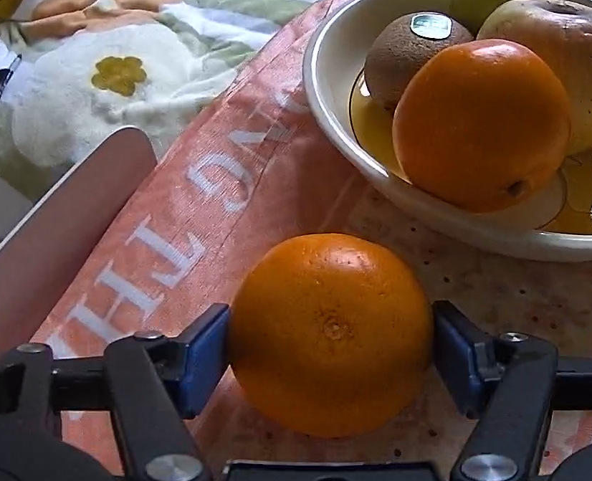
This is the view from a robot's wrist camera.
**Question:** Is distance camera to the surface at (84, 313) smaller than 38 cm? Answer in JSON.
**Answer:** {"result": true}

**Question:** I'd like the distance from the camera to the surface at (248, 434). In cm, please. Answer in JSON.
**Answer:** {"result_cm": 15.7}

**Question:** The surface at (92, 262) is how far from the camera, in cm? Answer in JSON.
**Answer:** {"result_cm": 18.9}

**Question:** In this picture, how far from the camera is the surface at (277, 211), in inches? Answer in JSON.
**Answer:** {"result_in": 8.4}

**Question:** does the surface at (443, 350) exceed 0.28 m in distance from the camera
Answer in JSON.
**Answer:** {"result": false}

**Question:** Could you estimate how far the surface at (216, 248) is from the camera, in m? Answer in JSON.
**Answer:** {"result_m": 0.202}

